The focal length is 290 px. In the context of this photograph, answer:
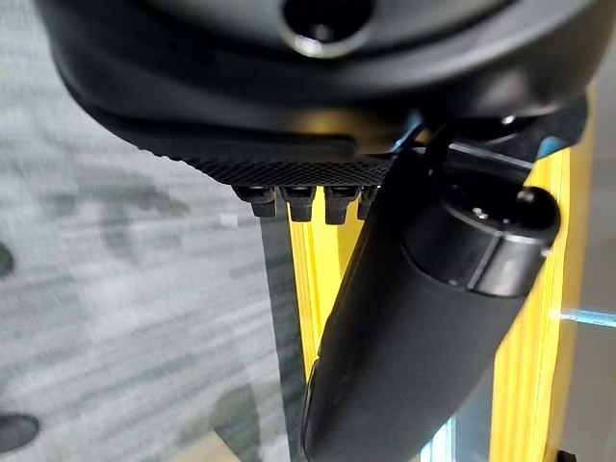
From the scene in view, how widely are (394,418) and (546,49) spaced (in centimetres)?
8.2

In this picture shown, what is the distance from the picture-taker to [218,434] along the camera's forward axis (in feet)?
2.29

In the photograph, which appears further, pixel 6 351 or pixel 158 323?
pixel 158 323

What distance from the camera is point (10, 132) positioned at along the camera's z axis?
0.43m

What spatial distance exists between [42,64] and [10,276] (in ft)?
1.11

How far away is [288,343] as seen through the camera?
827 mm

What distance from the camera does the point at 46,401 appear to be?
483mm

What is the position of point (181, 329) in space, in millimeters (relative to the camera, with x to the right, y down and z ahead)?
(-305, 189, 626)

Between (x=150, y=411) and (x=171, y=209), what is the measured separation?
416 mm

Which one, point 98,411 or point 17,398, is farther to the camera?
point 98,411

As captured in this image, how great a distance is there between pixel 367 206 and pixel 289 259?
0.66m

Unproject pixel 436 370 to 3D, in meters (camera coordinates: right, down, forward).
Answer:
(0.026, 0.030, 0.067)

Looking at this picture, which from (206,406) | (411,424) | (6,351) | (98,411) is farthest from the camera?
(206,406)

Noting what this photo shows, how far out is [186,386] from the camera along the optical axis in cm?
64.0

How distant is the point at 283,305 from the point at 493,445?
542 mm

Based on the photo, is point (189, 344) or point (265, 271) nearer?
point (189, 344)

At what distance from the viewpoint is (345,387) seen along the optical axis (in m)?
0.07

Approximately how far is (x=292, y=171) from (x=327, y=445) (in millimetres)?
83

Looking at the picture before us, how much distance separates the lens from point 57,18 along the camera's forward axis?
0.04 m

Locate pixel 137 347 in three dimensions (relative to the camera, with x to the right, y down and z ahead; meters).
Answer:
(-0.367, 0.209, 0.573)

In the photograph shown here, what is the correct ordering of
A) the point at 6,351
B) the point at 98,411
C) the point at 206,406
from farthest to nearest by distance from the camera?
the point at 206,406 > the point at 98,411 > the point at 6,351

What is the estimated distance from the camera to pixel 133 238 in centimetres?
55.6

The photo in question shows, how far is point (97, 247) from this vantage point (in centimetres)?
52.1
